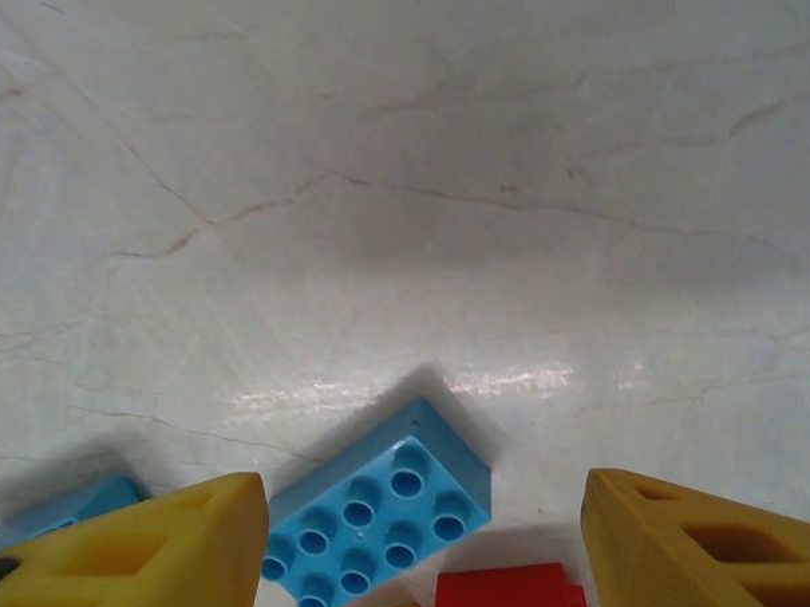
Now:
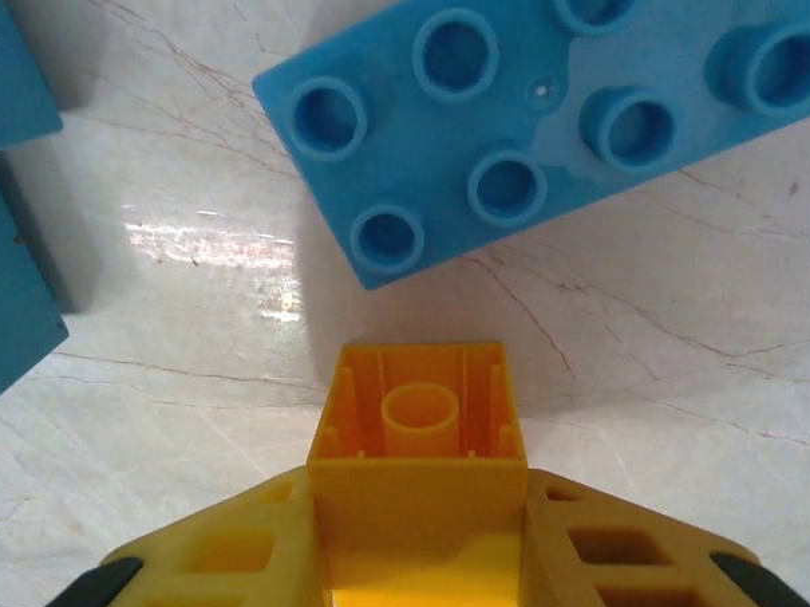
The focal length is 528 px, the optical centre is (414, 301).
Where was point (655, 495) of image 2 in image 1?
out of view
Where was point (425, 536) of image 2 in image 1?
out of view
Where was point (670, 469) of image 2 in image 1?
out of view
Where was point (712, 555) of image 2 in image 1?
on the gripper
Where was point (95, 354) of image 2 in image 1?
out of view
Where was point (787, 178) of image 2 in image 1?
[533, 508]
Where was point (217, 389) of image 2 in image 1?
out of view
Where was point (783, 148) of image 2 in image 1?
[522, 496]
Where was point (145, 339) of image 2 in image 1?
out of view
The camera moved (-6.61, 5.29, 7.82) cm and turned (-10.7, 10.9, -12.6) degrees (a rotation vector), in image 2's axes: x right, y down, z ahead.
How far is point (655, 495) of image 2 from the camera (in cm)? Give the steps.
Match in image 1: out of view, so can't triangulate
Estimated depth ~ 11.8 cm
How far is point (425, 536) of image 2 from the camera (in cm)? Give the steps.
Match in image 1: out of view, so can't triangulate
Estimated depth ~ 7.8 cm
